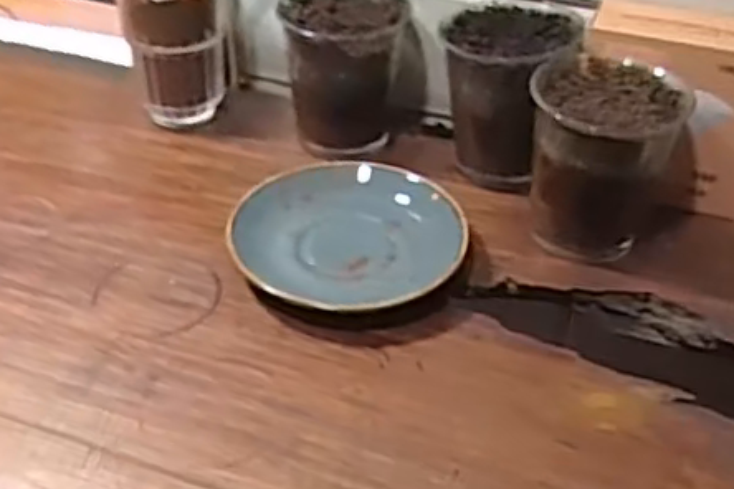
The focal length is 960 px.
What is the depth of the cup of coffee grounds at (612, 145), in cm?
58.7
